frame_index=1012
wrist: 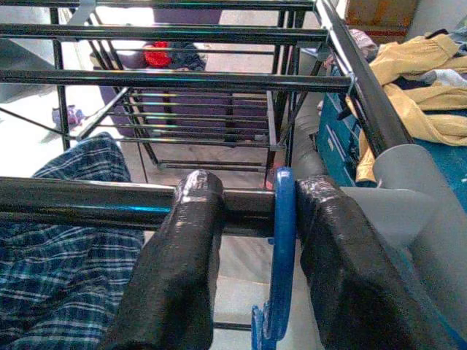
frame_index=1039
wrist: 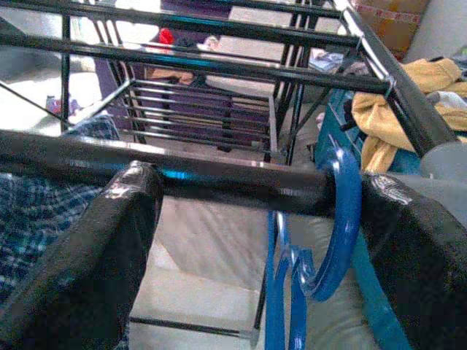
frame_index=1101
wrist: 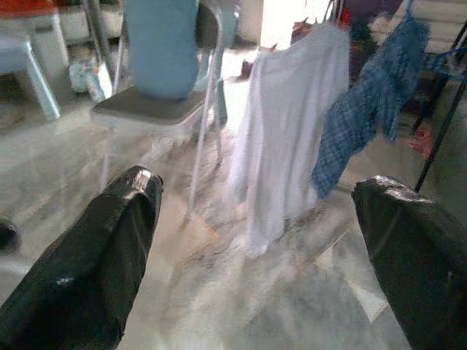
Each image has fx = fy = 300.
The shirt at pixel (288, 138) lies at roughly 818 mm from the camera.
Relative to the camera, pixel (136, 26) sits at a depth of 1056 mm.
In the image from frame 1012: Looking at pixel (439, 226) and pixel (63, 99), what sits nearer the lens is pixel (439, 226).
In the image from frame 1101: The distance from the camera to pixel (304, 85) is 772 mm.
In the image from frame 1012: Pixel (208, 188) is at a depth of 87 mm.
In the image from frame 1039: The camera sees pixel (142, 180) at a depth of 84 mm.
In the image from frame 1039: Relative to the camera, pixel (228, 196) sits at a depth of 104 mm.
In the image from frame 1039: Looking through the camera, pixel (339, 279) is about 89 mm away.
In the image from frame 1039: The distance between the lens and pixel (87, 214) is 66 mm.
